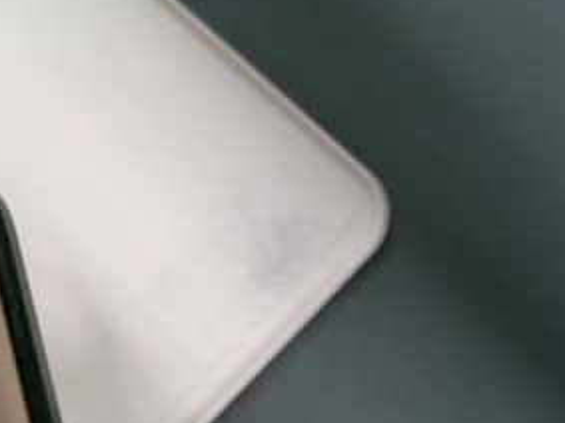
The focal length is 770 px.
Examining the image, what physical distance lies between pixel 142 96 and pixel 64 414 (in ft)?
0.678

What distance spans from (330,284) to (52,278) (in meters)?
0.173

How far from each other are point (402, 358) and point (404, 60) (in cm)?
18.5

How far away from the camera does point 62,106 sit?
488mm

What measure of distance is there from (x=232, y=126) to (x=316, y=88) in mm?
58

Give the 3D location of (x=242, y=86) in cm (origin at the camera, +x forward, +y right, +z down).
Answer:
(49.5, -2.6, -8.0)

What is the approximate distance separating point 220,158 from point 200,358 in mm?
125

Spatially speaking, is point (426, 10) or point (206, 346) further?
point (426, 10)

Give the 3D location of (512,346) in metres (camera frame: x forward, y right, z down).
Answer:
(0.481, 0.134, 0.080)

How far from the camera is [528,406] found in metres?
0.477

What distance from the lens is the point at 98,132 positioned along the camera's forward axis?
48.6 centimetres

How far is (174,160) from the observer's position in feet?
1.596

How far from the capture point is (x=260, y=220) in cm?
48.4

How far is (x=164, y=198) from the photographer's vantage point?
483 millimetres

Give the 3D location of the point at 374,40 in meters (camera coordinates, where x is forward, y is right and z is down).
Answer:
(0.503, 0.057, -0.109)

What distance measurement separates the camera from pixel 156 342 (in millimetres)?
471

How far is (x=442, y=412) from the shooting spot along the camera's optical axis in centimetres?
47.4

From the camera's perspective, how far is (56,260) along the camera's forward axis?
47.4 cm
